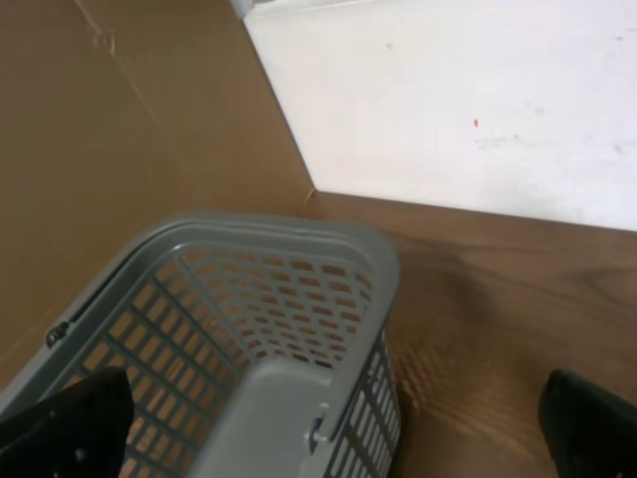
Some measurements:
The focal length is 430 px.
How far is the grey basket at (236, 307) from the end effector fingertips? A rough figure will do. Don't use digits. four hundred forty-six millimetres
